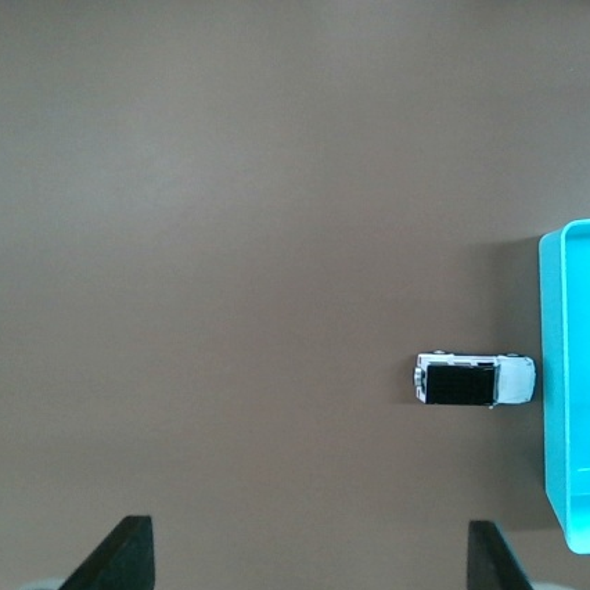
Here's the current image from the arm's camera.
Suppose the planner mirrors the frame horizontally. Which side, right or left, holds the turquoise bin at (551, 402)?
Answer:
left
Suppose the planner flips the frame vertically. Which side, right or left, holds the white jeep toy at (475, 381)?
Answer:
right
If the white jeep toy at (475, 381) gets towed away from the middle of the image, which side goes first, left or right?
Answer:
right
